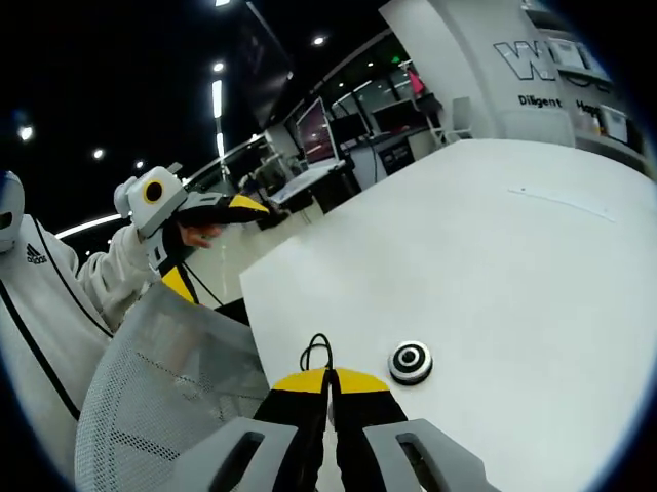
- What distance is point (x=345, y=383) from the camera at? Measure in inches.
- 3.3 inches.
- Please determine how far apart point (x=284, y=147) and point (x=412, y=256) are. Measure in inches.
- 208.5 inches.
- What distance separates point (x=284, y=147) from the camera? Measure in inches.
- 183.5 inches.
- Would you say point (x=278, y=215) is behind point (x=160, y=209), depth-wise, from the camera's view?
- Yes.
